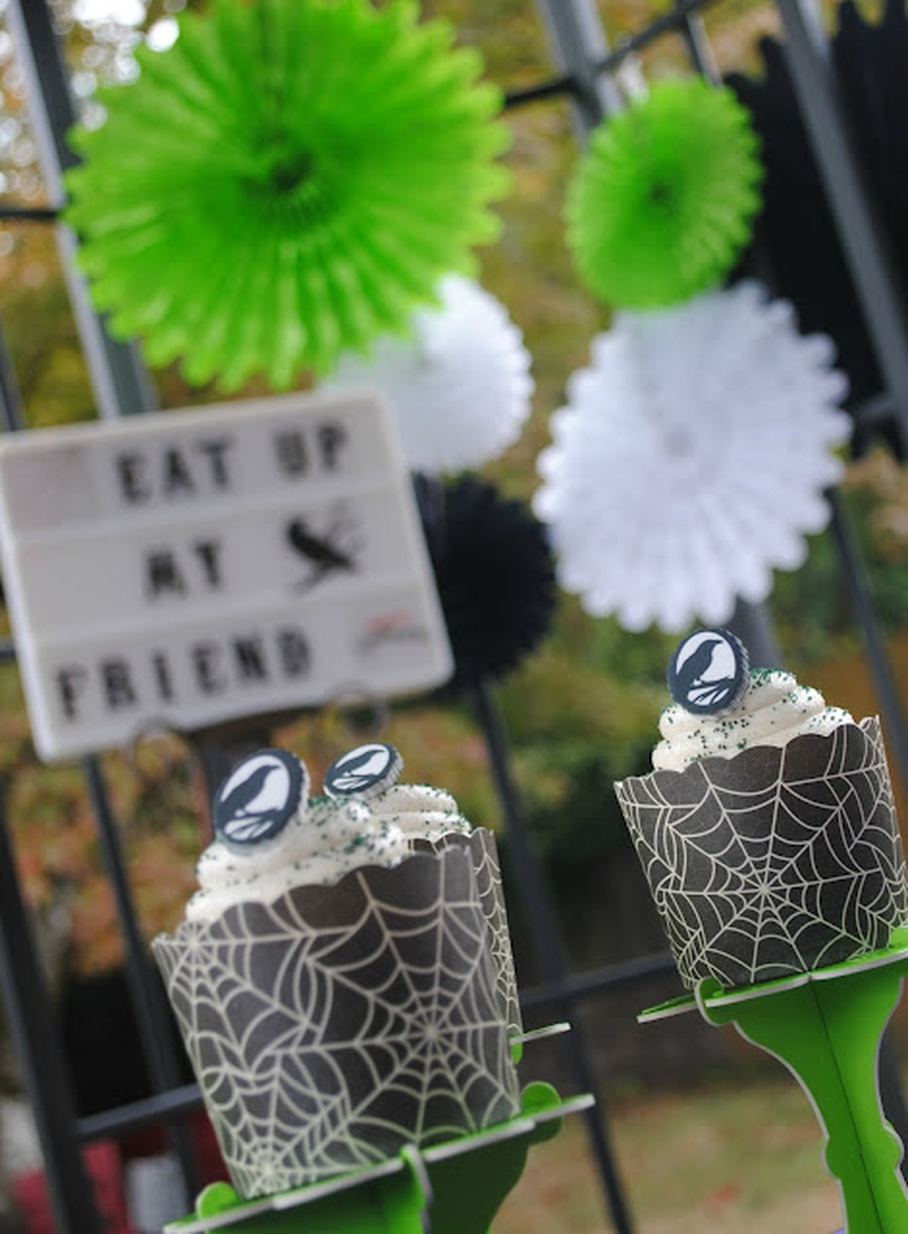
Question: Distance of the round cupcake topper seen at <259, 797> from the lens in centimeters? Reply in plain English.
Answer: The depth is 58.7 cm.

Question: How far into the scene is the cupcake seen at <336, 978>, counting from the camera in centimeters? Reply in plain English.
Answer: It's about 57.1 cm away.

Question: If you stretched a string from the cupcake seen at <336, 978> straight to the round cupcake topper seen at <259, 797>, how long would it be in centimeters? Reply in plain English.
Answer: Estimated: 4.4 cm.

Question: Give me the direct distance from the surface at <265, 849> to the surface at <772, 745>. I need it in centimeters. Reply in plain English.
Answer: Just about 12.0 cm.

